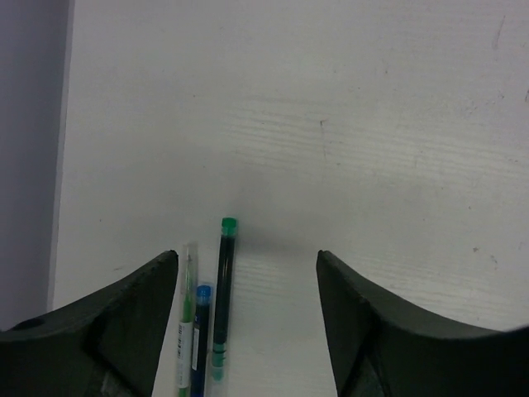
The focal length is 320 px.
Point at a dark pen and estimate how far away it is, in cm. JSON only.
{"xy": [223, 289], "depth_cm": 21.7}
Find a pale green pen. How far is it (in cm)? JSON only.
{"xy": [187, 330], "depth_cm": 22.6}
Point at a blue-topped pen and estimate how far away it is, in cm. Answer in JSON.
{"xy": [202, 343], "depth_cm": 22.3}
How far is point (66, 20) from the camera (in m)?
0.218
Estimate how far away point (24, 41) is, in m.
0.221
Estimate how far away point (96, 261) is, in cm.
23.1
